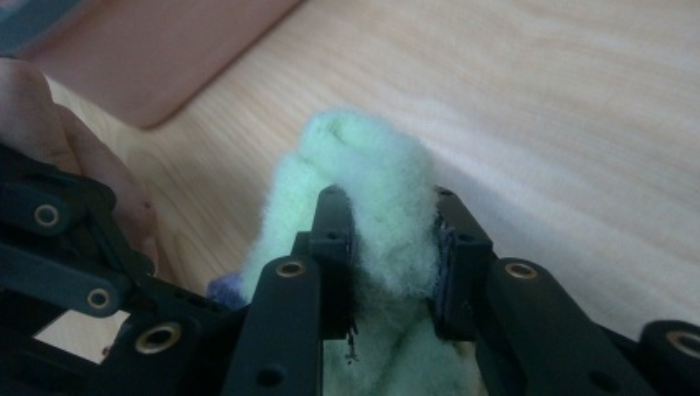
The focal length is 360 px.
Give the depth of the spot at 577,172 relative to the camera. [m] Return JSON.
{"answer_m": 0.124}
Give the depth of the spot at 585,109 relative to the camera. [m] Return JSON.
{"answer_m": 0.133}
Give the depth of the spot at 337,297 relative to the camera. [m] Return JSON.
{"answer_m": 0.075}
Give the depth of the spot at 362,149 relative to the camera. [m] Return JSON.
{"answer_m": 0.089}
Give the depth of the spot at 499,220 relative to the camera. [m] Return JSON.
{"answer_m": 0.126}
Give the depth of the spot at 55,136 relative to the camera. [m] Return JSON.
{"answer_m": 0.108}
